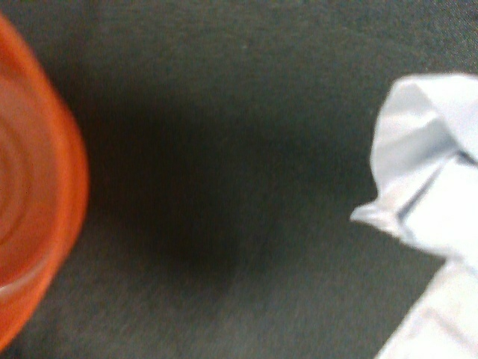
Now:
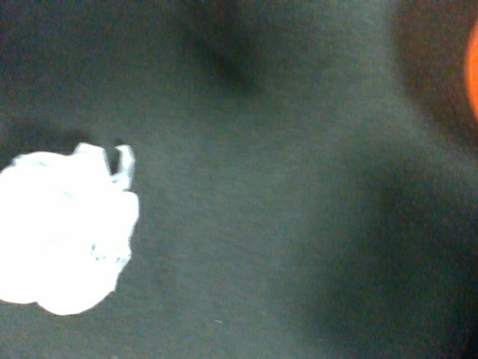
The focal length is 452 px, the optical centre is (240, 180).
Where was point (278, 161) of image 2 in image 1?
out of view
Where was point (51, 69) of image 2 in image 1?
out of view
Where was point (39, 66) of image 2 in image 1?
out of view
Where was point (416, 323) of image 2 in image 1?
out of view
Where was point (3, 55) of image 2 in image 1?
out of view
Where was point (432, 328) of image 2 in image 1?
out of view
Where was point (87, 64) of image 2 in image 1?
out of view
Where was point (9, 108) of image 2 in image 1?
out of view
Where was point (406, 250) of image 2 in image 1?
out of view
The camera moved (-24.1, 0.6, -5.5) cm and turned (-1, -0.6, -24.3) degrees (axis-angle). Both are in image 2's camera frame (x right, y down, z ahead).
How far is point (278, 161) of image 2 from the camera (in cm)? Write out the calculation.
In image 1: out of view, so can't triangulate
Depth ≈ 22.0 cm
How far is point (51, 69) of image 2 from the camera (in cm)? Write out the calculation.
In image 1: out of view, so can't triangulate
Depth ≈ 22.4 cm
